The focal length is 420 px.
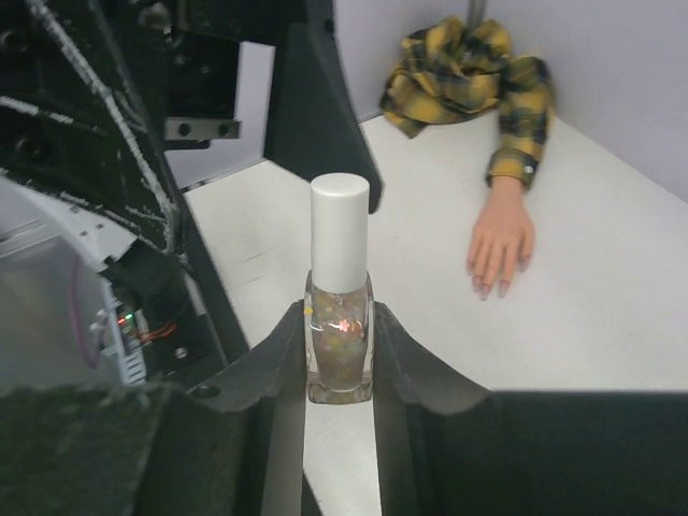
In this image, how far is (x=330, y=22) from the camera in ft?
0.601

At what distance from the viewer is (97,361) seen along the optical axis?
22.57 inches

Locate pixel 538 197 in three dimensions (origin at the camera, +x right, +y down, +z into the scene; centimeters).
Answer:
(32.0, -11.0, 69.3)

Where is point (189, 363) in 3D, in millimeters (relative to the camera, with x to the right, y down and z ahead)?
(-206, 133, 553)

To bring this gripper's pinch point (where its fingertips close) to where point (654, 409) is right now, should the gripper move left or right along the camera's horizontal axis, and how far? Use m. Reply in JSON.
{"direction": "right", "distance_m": 0.026}

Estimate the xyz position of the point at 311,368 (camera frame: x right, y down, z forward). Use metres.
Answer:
(-0.010, 0.031, 0.124)

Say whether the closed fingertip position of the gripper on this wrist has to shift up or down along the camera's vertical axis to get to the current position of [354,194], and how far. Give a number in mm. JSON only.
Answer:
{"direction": "up", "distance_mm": 35}

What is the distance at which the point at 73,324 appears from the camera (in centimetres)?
61.2

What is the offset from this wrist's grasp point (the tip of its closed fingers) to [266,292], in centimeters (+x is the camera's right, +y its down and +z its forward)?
(-11.6, 2.6, 47.3)

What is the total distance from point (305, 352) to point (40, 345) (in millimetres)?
645

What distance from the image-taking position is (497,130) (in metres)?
0.802

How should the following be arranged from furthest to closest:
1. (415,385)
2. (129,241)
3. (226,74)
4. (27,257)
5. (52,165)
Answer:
(27,257)
(129,241)
(226,74)
(52,165)
(415,385)

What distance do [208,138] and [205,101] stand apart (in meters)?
0.017

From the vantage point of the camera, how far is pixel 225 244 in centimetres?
68.6

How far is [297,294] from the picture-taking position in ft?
2.021

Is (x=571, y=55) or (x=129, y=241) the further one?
(x=571, y=55)

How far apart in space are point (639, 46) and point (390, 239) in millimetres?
473

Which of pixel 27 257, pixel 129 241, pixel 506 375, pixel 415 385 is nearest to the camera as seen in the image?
pixel 415 385

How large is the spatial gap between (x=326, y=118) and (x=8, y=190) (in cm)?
74.7

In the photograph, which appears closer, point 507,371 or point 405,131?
point 507,371

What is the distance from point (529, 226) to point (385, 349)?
0.594 m

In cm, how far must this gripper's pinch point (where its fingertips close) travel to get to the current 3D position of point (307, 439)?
39.4

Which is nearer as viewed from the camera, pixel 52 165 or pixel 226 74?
pixel 52 165

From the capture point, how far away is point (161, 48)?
16.7cm

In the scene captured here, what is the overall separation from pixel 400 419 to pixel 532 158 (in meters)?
0.713

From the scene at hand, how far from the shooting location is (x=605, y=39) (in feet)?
2.187

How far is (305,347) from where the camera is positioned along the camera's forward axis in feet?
0.395
